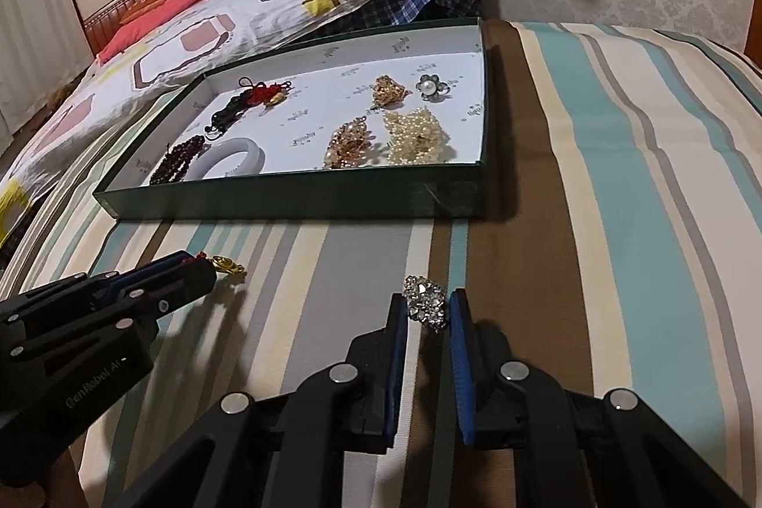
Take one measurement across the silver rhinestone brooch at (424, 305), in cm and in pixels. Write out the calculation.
Physical size ≈ 1.9 cm
Edge pixels: (424, 276), (425, 326)
Size in the image = √((425 - 424)² + (326 - 276)²) = 50 px
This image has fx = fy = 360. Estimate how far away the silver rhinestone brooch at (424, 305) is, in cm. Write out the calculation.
Depth = focal length × physical size / size in the image = 360 × 1.9 / 50 = 13.7 cm
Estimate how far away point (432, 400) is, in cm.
11.8
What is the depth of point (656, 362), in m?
0.11
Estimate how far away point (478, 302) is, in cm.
14.2
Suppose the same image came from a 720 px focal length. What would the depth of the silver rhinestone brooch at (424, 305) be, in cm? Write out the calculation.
Depth = focal length × physical size / size in the image = 720 × 1.9 / 50 = 27.4 cm
